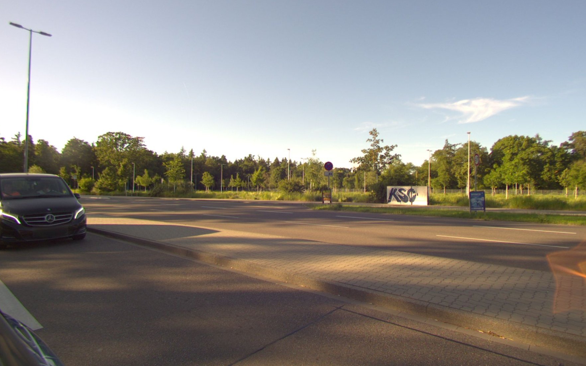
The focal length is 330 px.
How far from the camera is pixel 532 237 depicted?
9018mm

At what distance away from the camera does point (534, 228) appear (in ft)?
37.6

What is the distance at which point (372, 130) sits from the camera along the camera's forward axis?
93.7ft

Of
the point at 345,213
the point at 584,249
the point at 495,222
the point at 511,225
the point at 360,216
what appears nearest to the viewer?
the point at 584,249

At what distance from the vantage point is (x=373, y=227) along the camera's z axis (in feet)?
38.3

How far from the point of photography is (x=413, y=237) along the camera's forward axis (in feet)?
29.1

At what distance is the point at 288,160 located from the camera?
59310 mm

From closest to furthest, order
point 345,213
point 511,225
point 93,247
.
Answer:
point 93,247
point 511,225
point 345,213

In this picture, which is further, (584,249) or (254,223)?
(254,223)

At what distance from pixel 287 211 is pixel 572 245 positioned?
14.5 metres

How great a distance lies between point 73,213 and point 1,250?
176cm

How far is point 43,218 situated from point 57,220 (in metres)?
0.38

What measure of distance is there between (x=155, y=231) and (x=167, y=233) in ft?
2.88

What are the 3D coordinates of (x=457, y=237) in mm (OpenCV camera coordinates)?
(4414, 1437, 8814)

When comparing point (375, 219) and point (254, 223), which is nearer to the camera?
point (254, 223)

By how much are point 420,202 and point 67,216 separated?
22.0m

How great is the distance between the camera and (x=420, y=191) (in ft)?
80.6

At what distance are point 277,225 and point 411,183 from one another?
17.7 meters

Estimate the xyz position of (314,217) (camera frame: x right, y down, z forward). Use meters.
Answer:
(1.06, 1.60, 15.95)

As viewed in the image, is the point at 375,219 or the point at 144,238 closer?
the point at 144,238

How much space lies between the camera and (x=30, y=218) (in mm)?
8544

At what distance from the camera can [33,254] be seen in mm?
7458

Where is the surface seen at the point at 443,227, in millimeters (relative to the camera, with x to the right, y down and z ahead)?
(5309, 1507, 11551)
